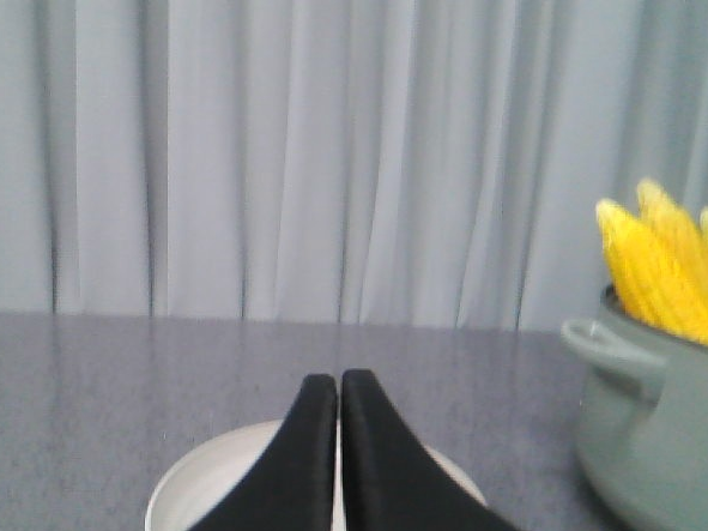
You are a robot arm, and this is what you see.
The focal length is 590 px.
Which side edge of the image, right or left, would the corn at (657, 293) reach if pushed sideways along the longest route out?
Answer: left
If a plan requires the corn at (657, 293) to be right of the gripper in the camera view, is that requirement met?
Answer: yes
